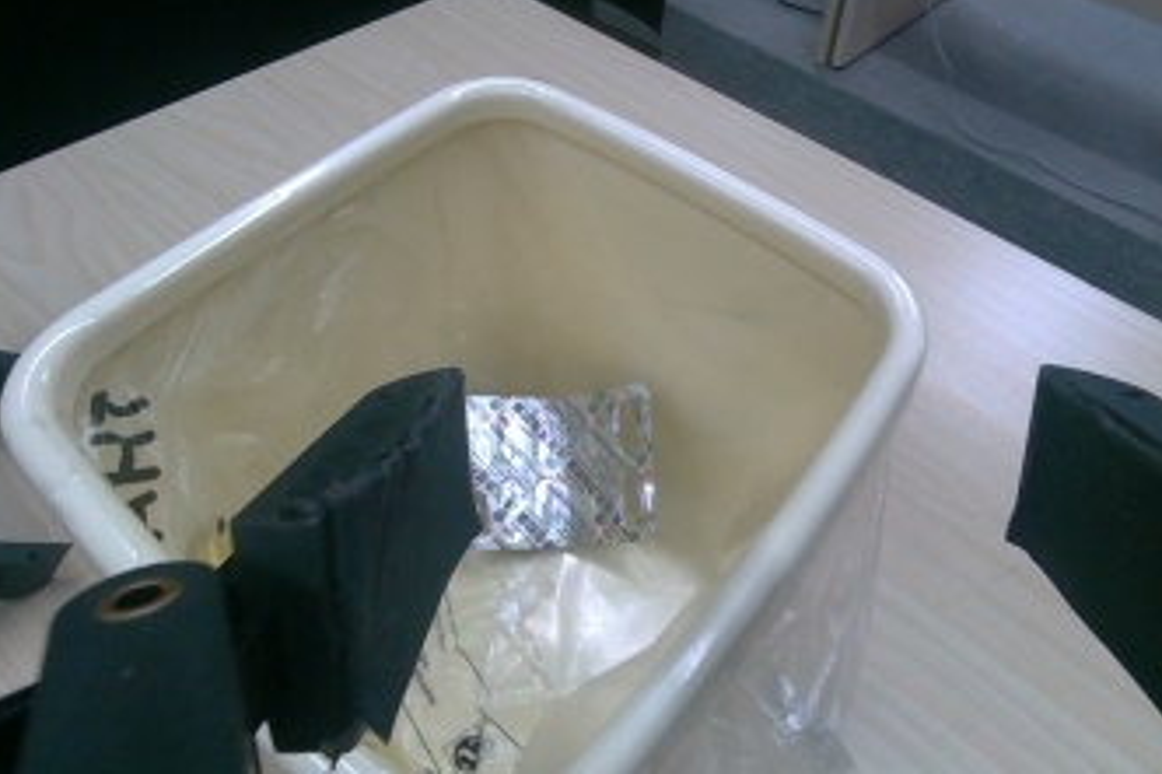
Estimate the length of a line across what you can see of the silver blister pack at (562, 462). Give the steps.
Actual size ≈ 5.7 cm
Opposite edges: (557, 397), (570, 547)
Size in pixels = sqrt((570 - 557)^2 + (547 - 397)^2) = 151 px
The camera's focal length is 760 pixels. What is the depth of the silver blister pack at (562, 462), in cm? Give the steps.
Distance from the camera = focal length * actual size / size in pixels = 760 * 5.7 / 151 = 28.7 cm
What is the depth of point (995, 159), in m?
1.522
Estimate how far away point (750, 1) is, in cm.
184.5
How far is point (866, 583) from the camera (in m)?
0.293
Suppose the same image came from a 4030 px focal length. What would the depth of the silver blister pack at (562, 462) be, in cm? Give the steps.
Distance from the camera = focal length * actual size / size in pixels = 4030 * 5.7 / 151 = 152.1 cm
